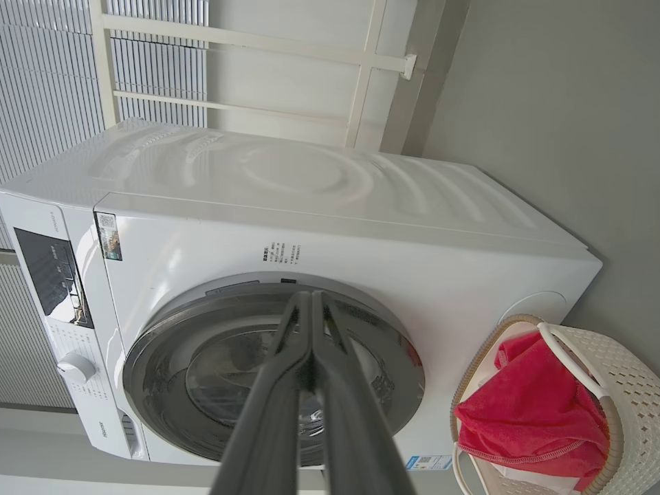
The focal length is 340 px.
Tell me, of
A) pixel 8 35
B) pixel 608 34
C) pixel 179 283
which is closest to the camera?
pixel 179 283

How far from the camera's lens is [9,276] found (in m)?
1.275

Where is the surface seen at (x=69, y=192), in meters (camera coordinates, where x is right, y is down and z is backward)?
(-0.331, -0.070, -0.395)

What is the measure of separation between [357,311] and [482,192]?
0.362 meters

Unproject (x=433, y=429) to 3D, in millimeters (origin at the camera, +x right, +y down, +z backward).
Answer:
(193, 342, -650)

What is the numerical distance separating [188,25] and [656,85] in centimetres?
104.9

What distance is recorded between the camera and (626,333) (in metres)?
0.472

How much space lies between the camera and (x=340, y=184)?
551 millimetres

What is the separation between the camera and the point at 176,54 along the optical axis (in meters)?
1.021

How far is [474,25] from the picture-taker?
948 millimetres

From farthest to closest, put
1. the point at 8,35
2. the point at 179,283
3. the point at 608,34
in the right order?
the point at 8,35, the point at 608,34, the point at 179,283

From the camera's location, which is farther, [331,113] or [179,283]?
[331,113]

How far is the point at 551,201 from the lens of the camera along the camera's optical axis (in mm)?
633

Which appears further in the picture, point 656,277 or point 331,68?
point 331,68

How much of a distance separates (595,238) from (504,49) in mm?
519

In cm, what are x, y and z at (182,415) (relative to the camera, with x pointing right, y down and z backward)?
(-24.8, 28.4, -54.6)

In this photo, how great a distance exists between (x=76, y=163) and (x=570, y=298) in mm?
739

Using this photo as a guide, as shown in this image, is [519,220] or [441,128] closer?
[519,220]

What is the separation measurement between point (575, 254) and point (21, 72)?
1.502 meters

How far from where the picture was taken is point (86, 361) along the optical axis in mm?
510

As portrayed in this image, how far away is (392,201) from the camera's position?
1.733 feet

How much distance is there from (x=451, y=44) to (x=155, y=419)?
4.040 ft

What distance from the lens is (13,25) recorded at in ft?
2.905
